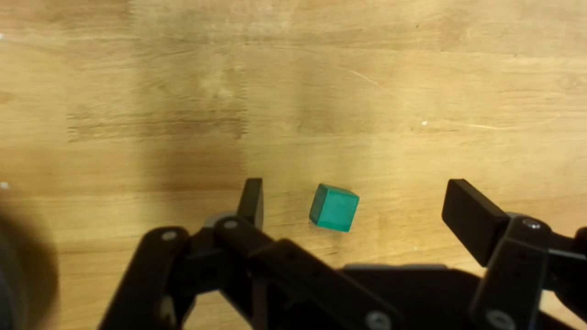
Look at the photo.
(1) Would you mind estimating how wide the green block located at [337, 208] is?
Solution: ~39 mm
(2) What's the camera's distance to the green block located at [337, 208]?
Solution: ~298 mm
